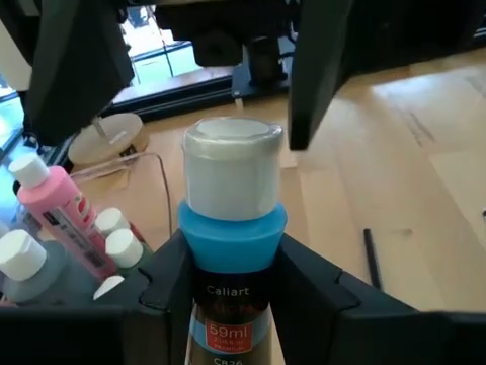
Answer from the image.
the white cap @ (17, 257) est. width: 0.032 metres.
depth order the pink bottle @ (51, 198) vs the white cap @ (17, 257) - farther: The pink bottle.
